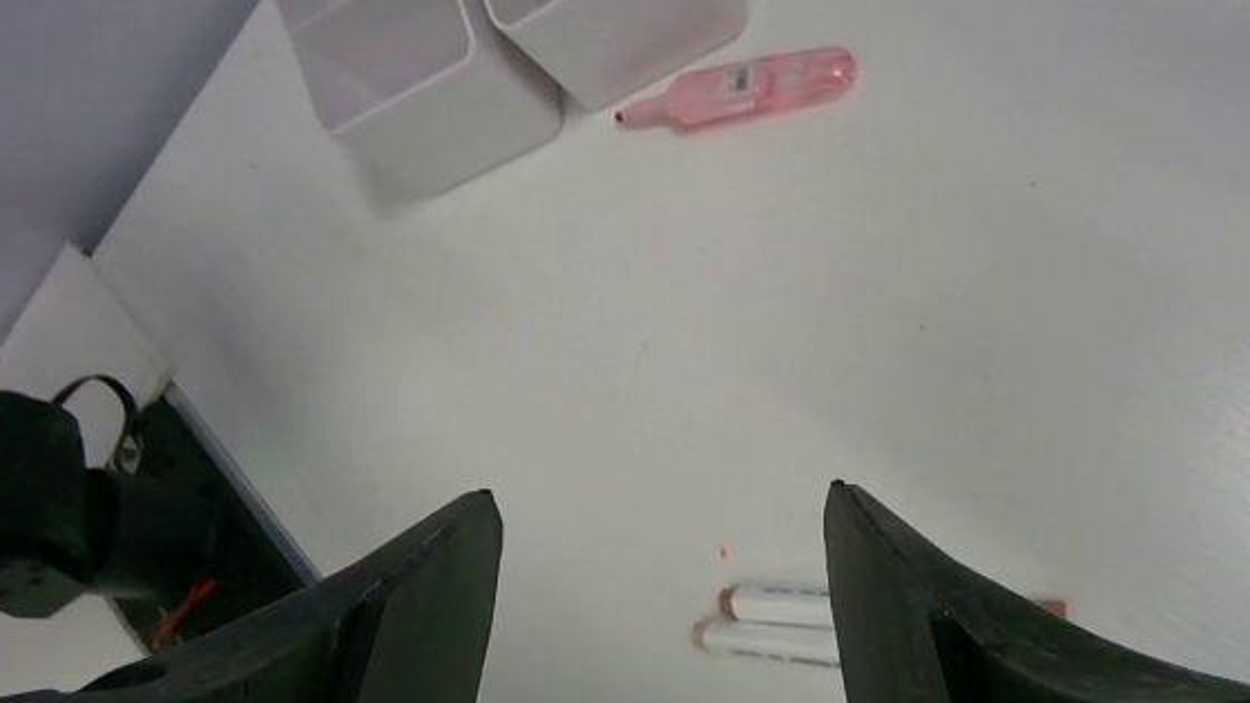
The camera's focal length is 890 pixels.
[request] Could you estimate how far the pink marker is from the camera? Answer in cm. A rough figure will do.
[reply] Approx. 38 centimetres
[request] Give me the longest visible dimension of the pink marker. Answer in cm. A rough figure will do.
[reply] Approx. 12 centimetres
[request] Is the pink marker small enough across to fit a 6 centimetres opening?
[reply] Yes
